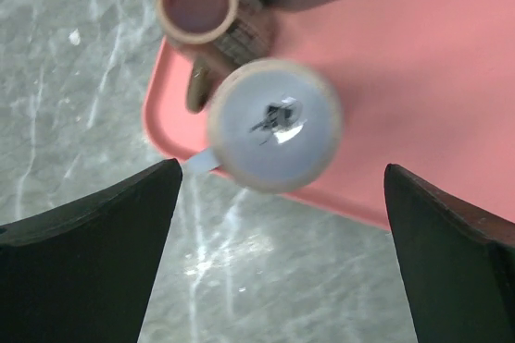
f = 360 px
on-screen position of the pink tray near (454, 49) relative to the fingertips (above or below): above
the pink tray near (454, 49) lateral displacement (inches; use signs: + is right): 4.8
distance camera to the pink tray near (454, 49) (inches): 10.5
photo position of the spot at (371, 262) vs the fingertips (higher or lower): lower
